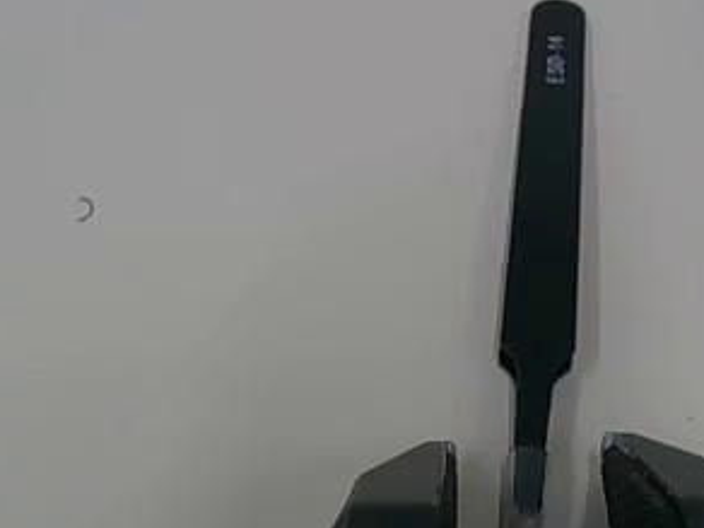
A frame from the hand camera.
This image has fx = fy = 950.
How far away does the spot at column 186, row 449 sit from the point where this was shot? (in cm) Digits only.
11.0
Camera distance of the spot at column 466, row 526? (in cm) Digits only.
10.0
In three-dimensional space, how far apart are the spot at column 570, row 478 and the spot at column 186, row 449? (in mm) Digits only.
44
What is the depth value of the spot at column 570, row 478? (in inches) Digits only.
4.0
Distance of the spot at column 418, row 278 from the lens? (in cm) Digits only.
12.5
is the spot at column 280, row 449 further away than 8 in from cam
no
